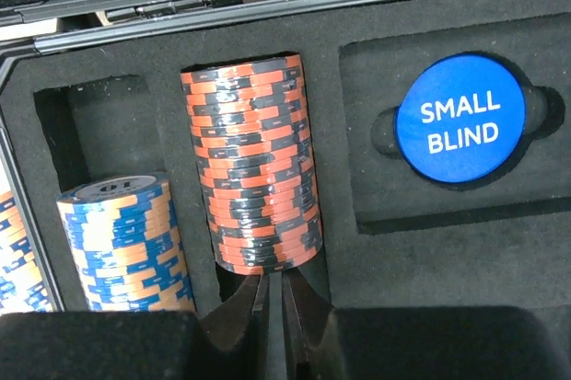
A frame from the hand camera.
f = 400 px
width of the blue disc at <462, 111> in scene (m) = 0.049
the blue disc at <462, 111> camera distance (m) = 0.150
